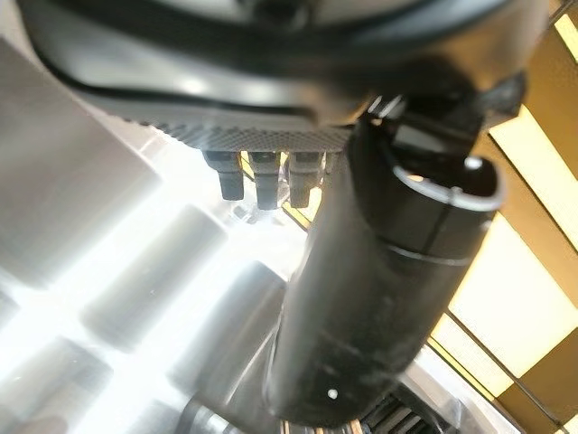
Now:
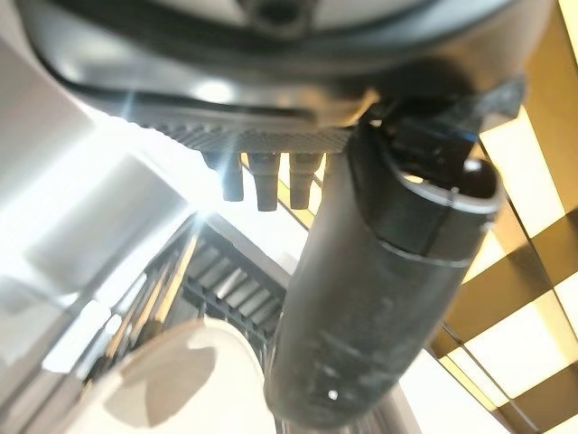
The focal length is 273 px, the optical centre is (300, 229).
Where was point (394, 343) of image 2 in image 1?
on the gripper
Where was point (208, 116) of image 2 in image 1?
on the gripper
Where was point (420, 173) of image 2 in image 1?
on the gripper
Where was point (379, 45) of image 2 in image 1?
on the gripper
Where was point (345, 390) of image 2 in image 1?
on the gripper
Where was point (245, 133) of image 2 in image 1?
on the gripper
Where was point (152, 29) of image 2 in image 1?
on the gripper
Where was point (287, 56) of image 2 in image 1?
on the gripper
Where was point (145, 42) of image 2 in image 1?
on the gripper
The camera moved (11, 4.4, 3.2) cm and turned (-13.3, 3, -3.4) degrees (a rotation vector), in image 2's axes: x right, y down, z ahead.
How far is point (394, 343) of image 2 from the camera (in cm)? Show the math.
In image 1: it moves with the camera, so can't triangulate
Depth: about 6.3 cm
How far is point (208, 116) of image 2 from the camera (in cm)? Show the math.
In image 1: it moves with the camera, so can't triangulate
Depth: about 5.9 cm
